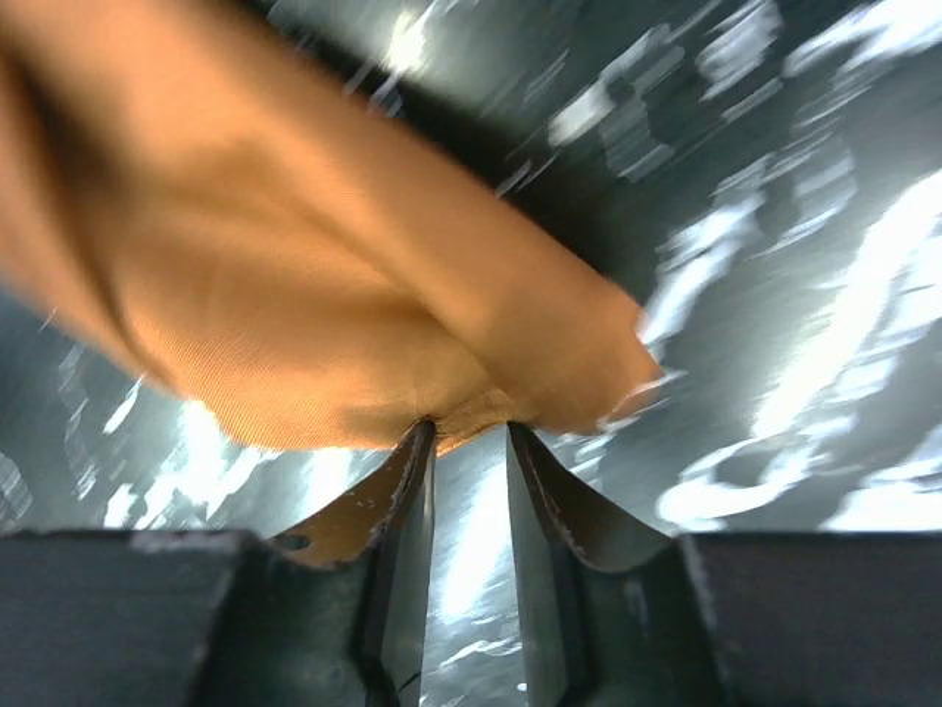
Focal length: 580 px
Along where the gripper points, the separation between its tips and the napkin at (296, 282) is 1.2 centimetres.
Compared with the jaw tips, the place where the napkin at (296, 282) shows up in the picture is higher.
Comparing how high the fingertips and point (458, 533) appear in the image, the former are higher.
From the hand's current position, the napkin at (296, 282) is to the left.
